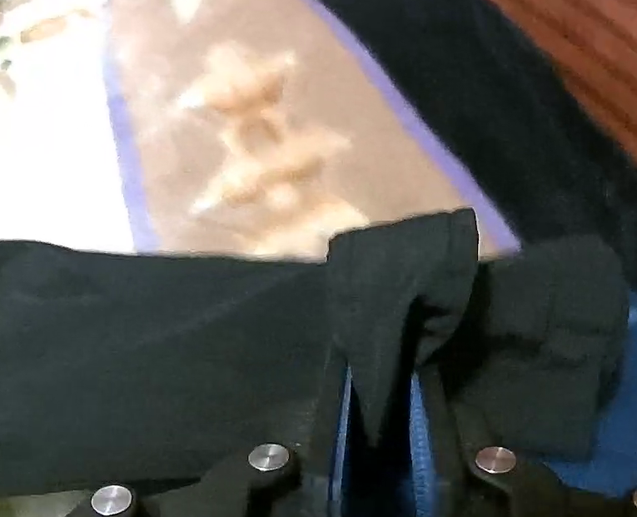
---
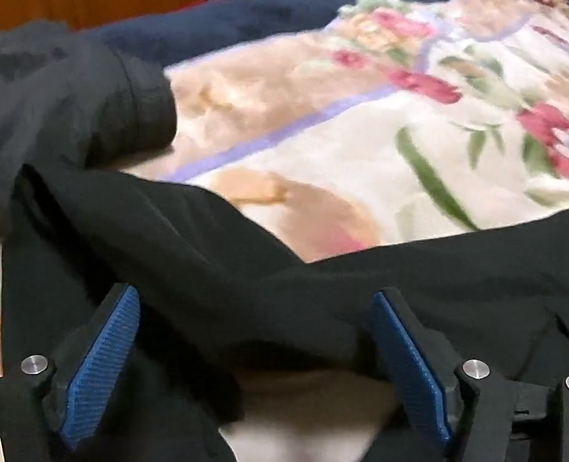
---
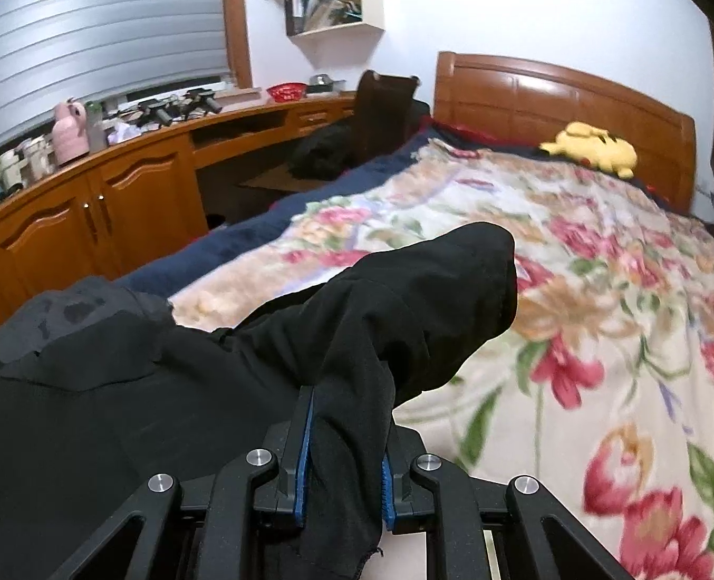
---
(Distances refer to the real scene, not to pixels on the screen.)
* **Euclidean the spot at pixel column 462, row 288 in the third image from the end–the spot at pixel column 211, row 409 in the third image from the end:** 0.081 metres
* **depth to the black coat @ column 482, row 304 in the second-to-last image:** 0.188 metres
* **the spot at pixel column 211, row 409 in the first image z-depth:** 0.146 metres
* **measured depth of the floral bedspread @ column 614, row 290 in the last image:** 0.428 metres
